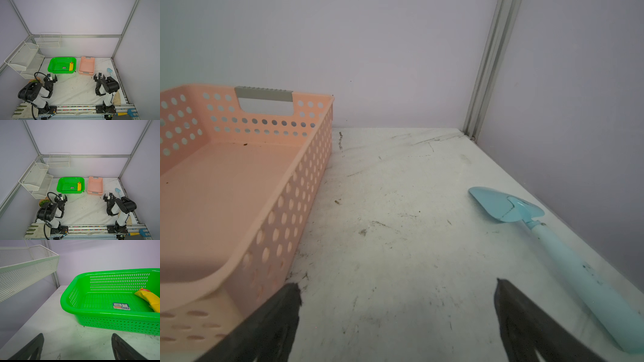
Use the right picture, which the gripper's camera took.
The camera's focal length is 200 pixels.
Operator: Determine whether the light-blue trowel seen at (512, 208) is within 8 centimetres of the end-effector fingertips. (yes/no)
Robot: No
